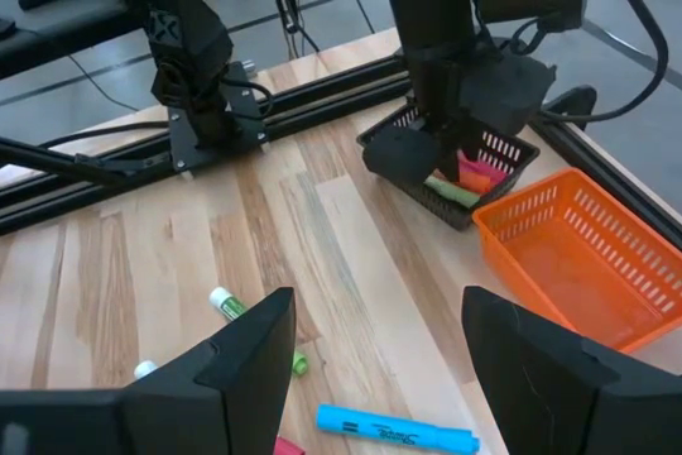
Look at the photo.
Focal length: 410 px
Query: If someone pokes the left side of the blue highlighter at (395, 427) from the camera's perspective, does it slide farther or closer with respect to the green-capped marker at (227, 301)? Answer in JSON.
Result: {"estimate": "farther"}
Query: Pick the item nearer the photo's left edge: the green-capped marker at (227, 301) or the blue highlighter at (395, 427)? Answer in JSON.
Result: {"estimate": "the green-capped marker"}
